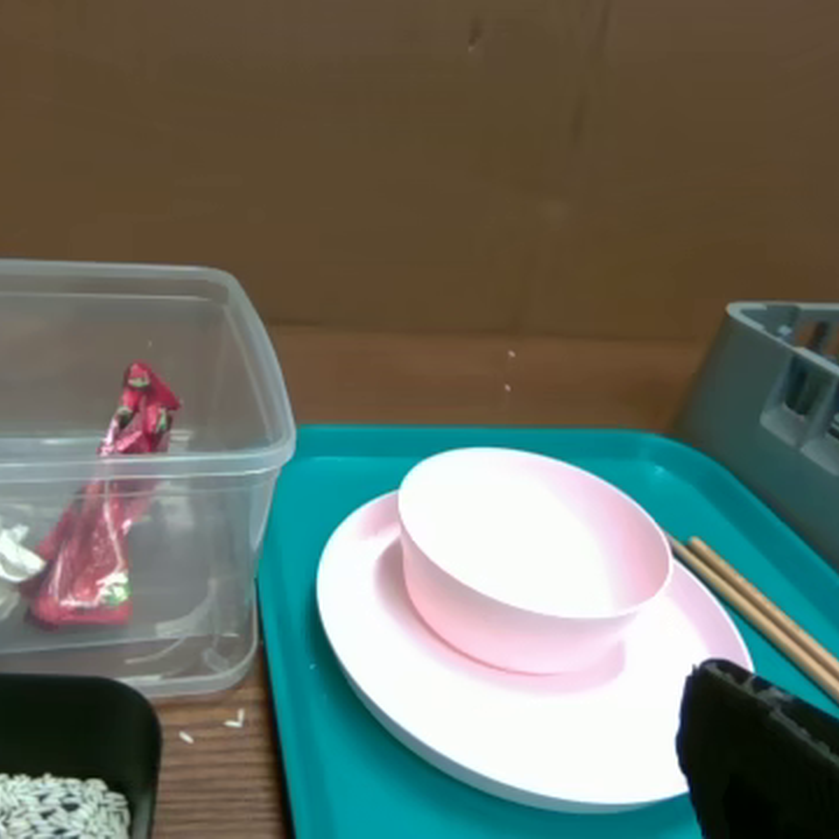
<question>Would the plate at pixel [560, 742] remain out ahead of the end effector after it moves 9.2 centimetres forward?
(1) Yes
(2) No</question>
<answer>1</answer>
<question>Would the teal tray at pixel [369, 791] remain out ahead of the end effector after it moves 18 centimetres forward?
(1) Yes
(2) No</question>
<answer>2</answer>
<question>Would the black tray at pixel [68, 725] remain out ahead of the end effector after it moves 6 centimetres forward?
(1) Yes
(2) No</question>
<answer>1</answer>
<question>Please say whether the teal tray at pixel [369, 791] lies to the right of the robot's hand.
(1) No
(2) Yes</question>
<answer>2</answer>
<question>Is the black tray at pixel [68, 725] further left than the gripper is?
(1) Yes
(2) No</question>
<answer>1</answer>
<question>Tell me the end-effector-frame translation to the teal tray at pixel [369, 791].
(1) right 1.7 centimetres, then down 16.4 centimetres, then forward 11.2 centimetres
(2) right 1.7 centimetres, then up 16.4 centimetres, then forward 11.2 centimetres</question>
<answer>1</answer>
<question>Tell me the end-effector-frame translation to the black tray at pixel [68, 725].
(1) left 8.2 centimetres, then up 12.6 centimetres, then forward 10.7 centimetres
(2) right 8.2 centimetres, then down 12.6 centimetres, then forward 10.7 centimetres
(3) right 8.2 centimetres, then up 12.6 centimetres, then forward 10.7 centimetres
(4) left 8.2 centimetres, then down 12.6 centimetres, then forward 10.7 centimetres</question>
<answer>4</answer>
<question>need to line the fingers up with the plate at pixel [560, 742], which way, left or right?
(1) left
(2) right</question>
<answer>2</answer>
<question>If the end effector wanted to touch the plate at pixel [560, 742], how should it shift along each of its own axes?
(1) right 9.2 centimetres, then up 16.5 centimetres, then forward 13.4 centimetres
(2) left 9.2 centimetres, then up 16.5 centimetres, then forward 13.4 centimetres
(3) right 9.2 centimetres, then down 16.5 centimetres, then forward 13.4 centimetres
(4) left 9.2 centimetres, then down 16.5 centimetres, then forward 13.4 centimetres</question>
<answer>3</answer>
